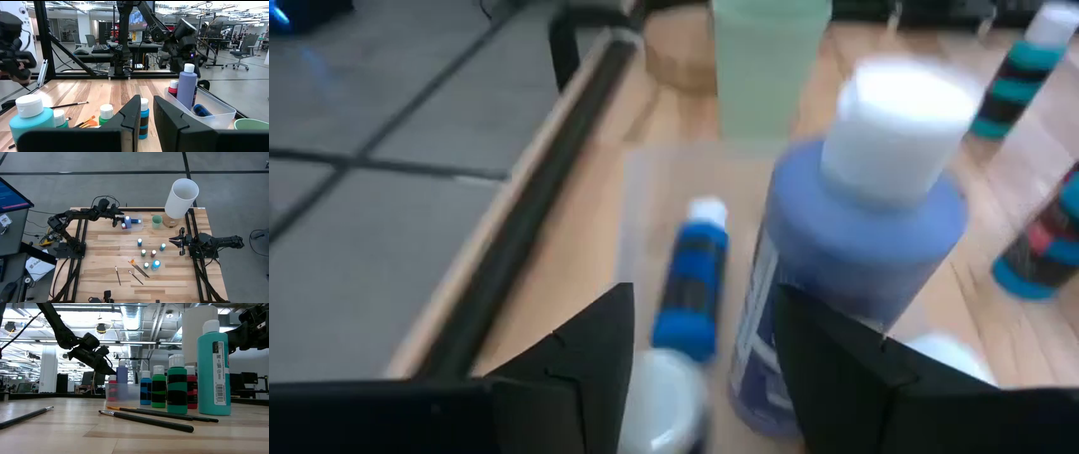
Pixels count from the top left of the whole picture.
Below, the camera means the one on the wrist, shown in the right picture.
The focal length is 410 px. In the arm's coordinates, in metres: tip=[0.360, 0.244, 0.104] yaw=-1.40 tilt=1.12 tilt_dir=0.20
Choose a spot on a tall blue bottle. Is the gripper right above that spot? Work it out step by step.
Tall blue bottle: at (865, 252)
Going straight down, the gripper lands at: (714, 442)
Error right in the image ≈ 0.033 m
Error up in the image ≈ -0.004 m
Image right, in the arm's axes = (cos(yaw), sin(yaw)) = (cos(-1.40), sin(-1.40)) = (0.170, -0.985)
Image up, in the arm's axes = (-sin(yaw), cos(yaw)) = (0.985, 0.170)
Move = error right × image right + error up × image up = 0.033 × (0.170, -0.985) + (-0.004) × (0.985, 0.170) = (0.002, -0.033) m
Goal = tip + move = (0.360, 0.244) + (0.002, -0.033) = (0.362, 0.211) m
Distance to move = √(0.002² + (-0.033)²) = 0.033 m
Lined up (within 0.02 m)? 0.033 ≥ 0.02, so no
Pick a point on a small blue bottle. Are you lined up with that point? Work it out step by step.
Small blue bottle: at (693, 284)
Going straight down, the gripper lands at: (714, 442)
Error right in the image ≈ -0.006 m
Error up in the image ≈ 0.065 m
Image right, in the arm's axes = (cos(yaw), sin(yaw)) = (cos(-1.40), sin(-1.40)) = (0.170, -0.985)
Image up, in the arm's axes = (-sin(yaw), cos(yaw)) = (0.985, 0.170)
Move = error right × image right + error up × image up = -0.006 × (0.170, -0.985) + 0.065 × (0.985, 0.170) = (0.063, 0.017) m
Goal = tip + move = (0.360, 0.244) + (0.063, 0.017) = (0.423, 0.261) m
Distance to move = √(0.063² + 0.017²) = 0.065 m
Lined up (within 0.02 m)? 0.065 ≥ 0.02, so no
